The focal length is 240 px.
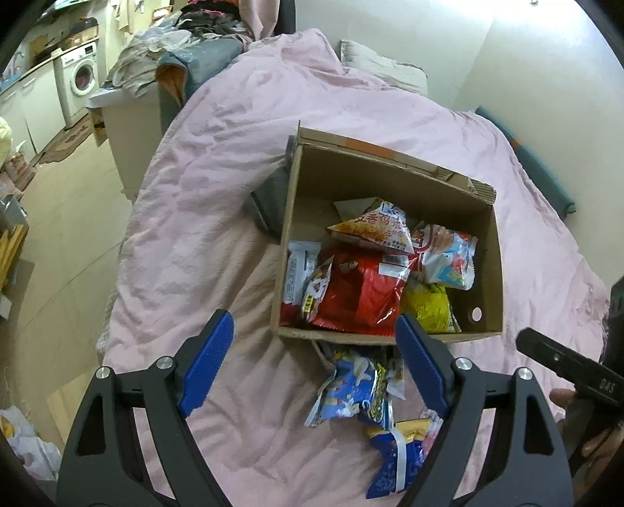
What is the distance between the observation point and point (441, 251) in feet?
0.85

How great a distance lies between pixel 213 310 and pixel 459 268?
28.1cm

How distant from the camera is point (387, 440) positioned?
0.18 meters

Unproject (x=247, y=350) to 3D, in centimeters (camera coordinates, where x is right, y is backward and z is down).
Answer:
(-6.9, -22.8, 10.4)

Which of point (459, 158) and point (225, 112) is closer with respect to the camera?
point (225, 112)

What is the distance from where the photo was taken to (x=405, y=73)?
3.708ft

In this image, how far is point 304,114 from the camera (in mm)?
503

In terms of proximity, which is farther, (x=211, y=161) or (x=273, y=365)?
(x=211, y=161)

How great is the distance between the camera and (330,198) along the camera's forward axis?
0.32 meters

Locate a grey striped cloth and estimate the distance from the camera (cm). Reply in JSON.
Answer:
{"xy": [270, 203], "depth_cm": 32.4}

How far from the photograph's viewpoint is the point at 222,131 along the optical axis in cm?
37.0

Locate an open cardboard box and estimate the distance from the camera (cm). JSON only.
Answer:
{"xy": [390, 183], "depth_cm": 26.4}

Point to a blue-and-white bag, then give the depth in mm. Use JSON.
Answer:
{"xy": [351, 387], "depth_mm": 191}

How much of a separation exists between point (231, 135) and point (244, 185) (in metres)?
0.12

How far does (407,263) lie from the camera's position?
253 mm

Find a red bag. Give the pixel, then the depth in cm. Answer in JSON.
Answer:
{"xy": [362, 288], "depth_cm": 23.5}

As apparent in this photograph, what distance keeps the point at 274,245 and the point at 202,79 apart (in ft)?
1.11

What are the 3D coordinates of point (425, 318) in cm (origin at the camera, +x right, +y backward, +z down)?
(13.0, -25.1, 7.9)

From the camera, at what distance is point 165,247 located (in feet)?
0.88

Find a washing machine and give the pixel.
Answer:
[82,75]

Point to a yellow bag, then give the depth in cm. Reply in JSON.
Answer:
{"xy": [428, 309], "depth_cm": 25.3}

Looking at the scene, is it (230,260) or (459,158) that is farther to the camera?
(459,158)

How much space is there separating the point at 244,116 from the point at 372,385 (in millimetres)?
476
